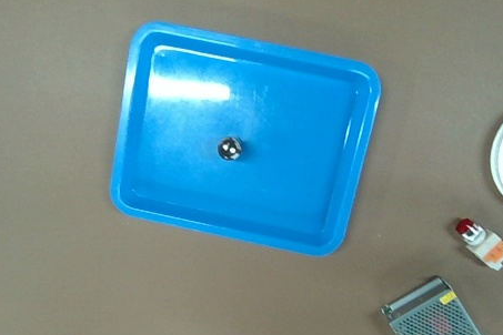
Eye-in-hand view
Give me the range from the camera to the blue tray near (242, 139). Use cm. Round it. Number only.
61
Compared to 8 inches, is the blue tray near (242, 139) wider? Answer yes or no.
yes
